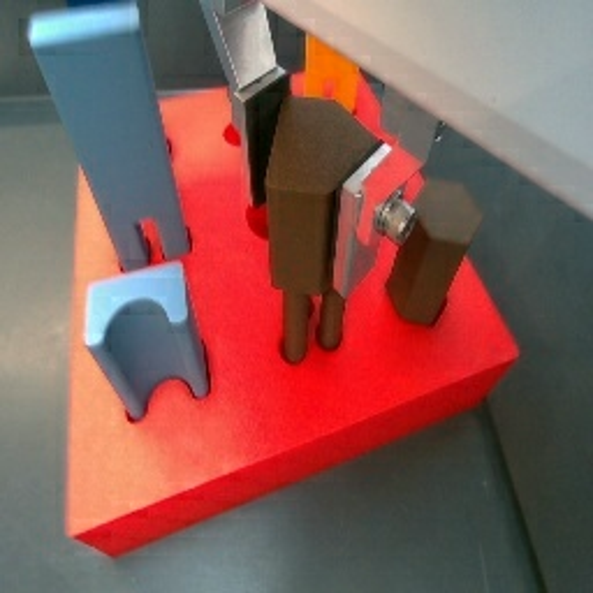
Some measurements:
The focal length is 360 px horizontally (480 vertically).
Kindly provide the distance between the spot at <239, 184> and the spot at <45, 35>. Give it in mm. I'd say 128 mm.
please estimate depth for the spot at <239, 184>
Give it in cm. 24.7 cm or so.
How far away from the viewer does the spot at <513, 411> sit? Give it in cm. Close to 21.5 cm.
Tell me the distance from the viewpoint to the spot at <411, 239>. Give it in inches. Estimated at 6.9 in.
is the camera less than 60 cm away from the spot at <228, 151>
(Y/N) Y.
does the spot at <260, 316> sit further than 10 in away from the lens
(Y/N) N.
